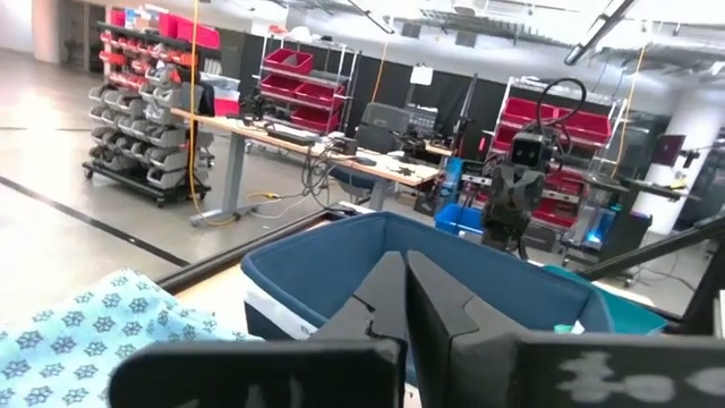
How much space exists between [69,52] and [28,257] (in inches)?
169.89

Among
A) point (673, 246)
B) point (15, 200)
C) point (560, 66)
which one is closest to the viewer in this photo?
point (673, 246)

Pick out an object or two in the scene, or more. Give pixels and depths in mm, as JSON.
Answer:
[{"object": "bin", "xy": [329, 272], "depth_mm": 402}, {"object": "teal cloth", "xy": [102, 329], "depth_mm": 218}]

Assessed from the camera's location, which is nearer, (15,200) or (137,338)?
(137,338)

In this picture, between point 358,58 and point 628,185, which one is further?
point 358,58

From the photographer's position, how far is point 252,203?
3.040 meters

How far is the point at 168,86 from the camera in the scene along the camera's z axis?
2.387 m

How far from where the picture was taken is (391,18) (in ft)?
14.120

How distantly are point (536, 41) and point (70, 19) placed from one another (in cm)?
569.7

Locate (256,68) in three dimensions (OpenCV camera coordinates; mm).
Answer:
(-1284, -1636, 4308)

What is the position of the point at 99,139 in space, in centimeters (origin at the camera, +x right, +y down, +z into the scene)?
(-193.2, -48.9, 263.3)

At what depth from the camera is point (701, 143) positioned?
10.928ft

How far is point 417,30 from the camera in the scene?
4.292 meters

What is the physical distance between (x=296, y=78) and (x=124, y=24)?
184.4 centimetres

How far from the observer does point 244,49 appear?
169.51 inches

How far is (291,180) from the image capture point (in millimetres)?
3814

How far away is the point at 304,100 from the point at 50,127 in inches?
97.97

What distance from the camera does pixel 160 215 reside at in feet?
8.190
